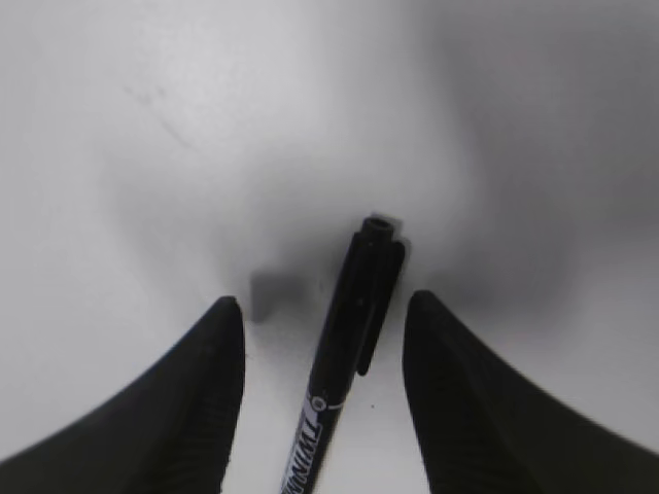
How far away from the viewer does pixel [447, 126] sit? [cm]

11.3cm

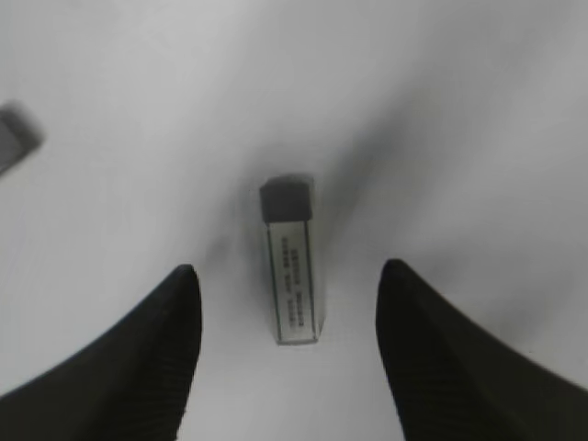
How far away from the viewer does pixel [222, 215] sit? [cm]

14.5cm

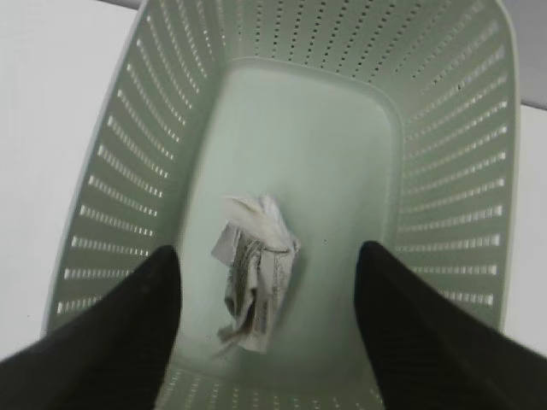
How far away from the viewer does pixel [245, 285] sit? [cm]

20.3cm

